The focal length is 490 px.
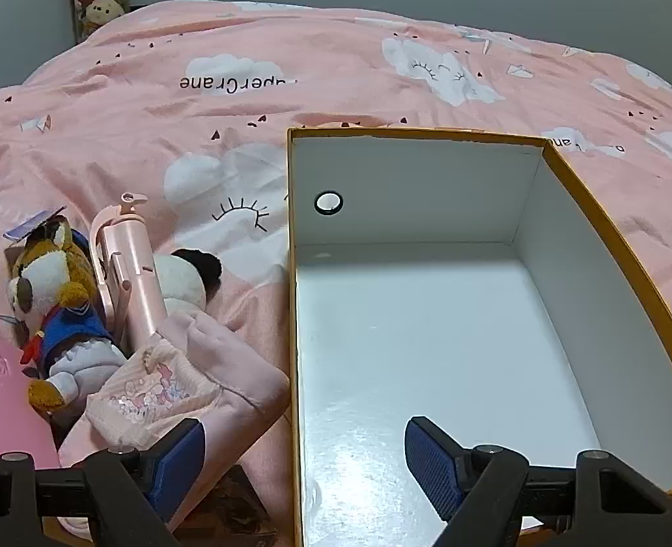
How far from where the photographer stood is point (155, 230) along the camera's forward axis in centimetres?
41.3

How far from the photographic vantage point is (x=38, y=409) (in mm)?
211

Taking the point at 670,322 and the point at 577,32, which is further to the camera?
the point at 577,32

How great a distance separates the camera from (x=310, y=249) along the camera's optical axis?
0.426m

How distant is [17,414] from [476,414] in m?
0.288

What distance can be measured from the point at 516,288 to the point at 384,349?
137 mm

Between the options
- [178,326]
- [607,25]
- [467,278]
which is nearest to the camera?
[178,326]

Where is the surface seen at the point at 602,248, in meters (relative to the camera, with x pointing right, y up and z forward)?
(0.187, 0.021, 0.305)

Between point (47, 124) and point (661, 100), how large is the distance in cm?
134.6

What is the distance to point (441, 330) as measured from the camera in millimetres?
373

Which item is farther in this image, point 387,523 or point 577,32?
point 577,32

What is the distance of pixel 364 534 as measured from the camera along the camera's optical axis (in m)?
0.260

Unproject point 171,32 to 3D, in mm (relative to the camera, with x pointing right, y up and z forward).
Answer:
(-357, 545, 953)

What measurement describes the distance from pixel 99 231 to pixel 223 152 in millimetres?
194

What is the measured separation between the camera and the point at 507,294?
1.317ft

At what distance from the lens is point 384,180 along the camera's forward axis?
1.278 feet

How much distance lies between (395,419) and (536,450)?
0.340ft

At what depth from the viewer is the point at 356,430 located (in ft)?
1.027

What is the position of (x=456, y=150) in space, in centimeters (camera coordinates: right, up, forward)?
(9.7, 9.9, 37.4)

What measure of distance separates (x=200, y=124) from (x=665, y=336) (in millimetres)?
464

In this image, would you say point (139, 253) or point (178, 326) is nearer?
point (178, 326)

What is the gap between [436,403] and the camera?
0.330 metres

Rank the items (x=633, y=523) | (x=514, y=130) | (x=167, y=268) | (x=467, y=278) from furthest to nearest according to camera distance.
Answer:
(x=514, y=130) > (x=467, y=278) > (x=167, y=268) > (x=633, y=523)
